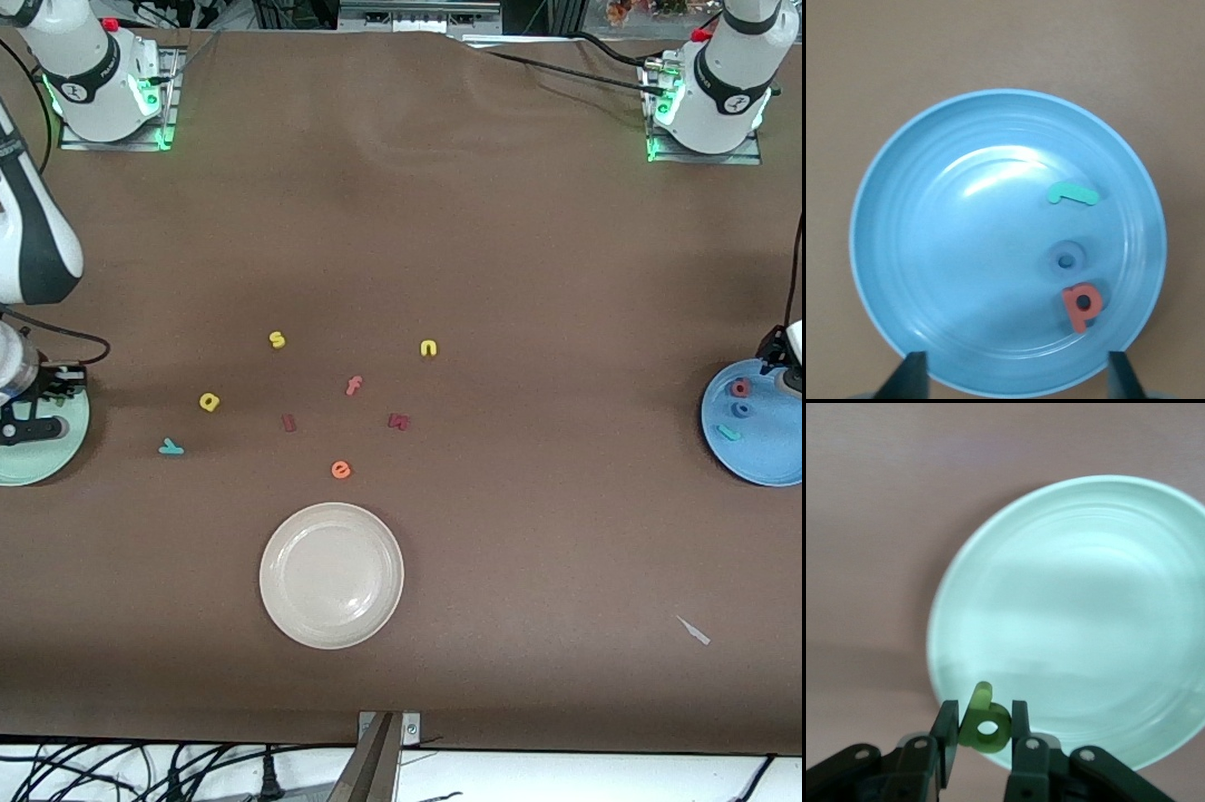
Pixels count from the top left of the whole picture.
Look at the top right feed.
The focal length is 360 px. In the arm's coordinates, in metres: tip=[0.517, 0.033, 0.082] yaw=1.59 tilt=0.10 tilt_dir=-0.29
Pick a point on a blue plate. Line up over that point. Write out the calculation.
Blue plate: pixel (926, 242)
Spot straight below the gripper: (1029, 295)
Offset right in the image ≈ -0.069 m
Offset up in the image ≈ 0.036 m
Image right, in the arm's axes = (cos(yaw), sin(yaw)) = (cos(1.59), sin(1.59)) = (-0.019, 1.000)
Image up, in the arm's axes = (-sin(yaw), cos(yaw)) = (-1.000, -0.019)
Move = offset right × image right + offset up × image up = -0.069 × (-0.019, 1.000) + 0.036 × (-1.000, -0.019) = (-0.035, -0.070) m
Target = tip + move = (0.517, 0.033) + (-0.035, -0.070) = (0.482, -0.037) m
Length of the move = √((-0.035)² + (-0.070)²) = 0.078 m
Lined up to begin with (within 0.02 m)? 0.078 ≥ 0.02, so no
